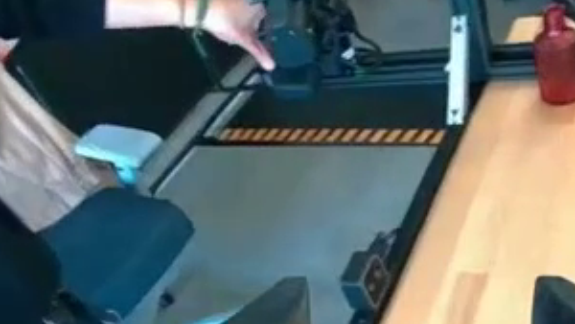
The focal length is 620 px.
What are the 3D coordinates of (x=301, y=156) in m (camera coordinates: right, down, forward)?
(0.068, -0.021, 2.582)

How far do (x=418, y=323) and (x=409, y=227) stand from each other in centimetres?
14.5

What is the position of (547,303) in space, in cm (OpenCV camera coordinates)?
(4.1, 2.2, 9.3)

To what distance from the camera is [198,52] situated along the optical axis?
3.146 m

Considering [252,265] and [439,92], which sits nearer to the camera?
[439,92]

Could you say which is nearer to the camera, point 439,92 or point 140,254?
point 439,92

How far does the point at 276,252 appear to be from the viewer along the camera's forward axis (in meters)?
2.141

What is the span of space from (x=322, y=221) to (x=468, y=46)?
1370 millimetres

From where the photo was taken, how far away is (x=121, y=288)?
138.4cm

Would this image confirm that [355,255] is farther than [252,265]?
No

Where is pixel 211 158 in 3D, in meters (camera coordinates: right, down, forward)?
(-0.324, -0.013, 2.830)

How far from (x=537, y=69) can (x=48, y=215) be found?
1.270 metres

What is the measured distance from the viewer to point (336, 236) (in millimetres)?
2101

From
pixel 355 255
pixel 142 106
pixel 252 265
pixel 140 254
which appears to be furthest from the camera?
pixel 142 106

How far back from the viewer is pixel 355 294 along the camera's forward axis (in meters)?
0.632

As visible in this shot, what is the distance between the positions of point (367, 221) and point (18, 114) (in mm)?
1107

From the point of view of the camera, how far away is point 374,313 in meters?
0.639

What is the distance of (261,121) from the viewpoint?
9.649 ft

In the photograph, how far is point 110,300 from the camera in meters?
1.362

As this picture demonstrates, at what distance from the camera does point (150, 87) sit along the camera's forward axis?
289.6 centimetres

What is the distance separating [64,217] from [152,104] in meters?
1.311

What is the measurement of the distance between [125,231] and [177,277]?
0.762 metres

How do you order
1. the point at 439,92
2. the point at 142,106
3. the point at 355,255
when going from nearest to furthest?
1. the point at 355,255
2. the point at 439,92
3. the point at 142,106
